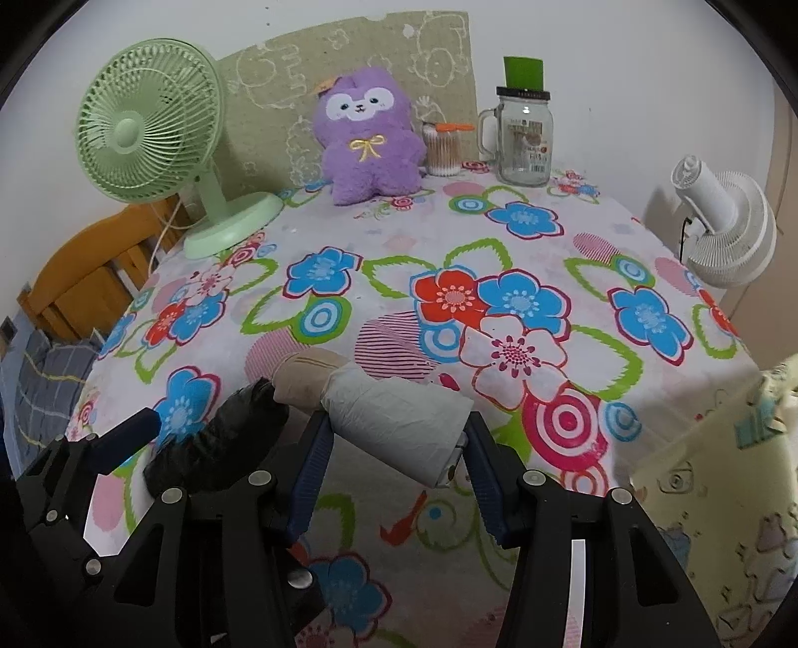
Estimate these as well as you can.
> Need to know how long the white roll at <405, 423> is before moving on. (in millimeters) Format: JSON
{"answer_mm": 56}
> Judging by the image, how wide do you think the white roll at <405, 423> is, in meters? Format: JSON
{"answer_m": 0.03}
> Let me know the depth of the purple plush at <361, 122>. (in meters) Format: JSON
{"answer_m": 0.31}
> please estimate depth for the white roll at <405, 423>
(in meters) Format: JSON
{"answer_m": 0.10}
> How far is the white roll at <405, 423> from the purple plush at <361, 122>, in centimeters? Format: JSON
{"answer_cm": 37}
